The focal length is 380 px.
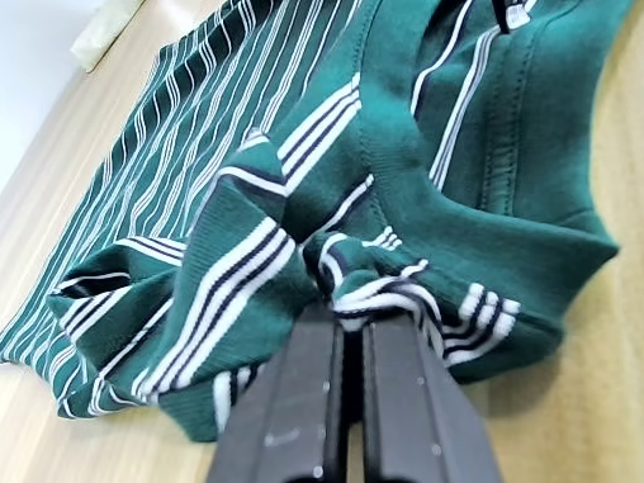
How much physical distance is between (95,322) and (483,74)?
0.149 m

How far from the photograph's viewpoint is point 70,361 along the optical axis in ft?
0.662

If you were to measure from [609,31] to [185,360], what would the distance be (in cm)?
14.1

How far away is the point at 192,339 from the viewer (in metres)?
0.095

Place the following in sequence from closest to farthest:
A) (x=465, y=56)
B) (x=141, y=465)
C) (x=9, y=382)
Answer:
(x=465, y=56), (x=141, y=465), (x=9, y=382)

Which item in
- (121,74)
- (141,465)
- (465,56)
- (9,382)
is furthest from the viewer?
(121,74)

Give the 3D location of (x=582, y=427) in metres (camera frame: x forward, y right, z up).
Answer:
(0.080, 0.058, -0.041)

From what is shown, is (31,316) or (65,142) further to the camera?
(65,142)

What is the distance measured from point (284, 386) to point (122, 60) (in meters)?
0.618

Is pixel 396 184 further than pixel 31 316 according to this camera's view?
No

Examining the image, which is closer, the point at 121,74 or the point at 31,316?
the point at 31,316

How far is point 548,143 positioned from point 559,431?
6.8 centimetres

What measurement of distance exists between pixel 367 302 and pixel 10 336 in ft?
1.135

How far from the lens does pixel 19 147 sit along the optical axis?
693 mm

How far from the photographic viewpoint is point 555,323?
3.07 inches

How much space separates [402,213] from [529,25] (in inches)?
2.62

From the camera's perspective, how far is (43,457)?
20.7cm

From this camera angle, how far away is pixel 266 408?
6.2cm

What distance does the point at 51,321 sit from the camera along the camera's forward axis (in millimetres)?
273

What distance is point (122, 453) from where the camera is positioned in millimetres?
169

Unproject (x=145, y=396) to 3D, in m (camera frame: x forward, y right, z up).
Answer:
(0.100, -0.045, -0.040)

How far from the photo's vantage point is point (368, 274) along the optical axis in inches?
3.36

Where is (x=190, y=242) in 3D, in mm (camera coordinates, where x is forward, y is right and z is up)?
(101, -33, 0)
